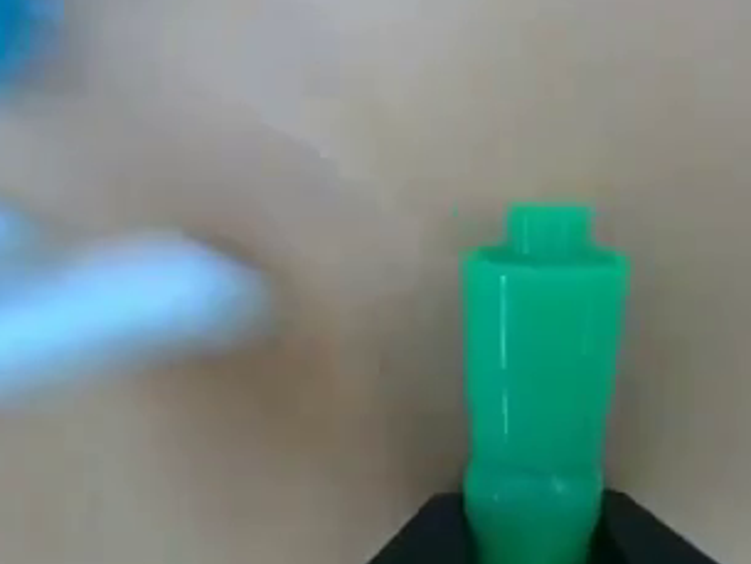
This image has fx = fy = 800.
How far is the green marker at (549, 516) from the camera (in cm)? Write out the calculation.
Real size ≈ 1.4 cm
Edge pixels: (466, 514), (597, 518)
Size in pixels = √((597 - 466)² + (518 - 514)²) = 131 px
Distance = focal length × real size / size in pixels = 800 × 1.4 / 131 = 8.5 cm
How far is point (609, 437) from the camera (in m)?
0.10
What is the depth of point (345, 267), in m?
0.10
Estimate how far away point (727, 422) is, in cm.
9.9
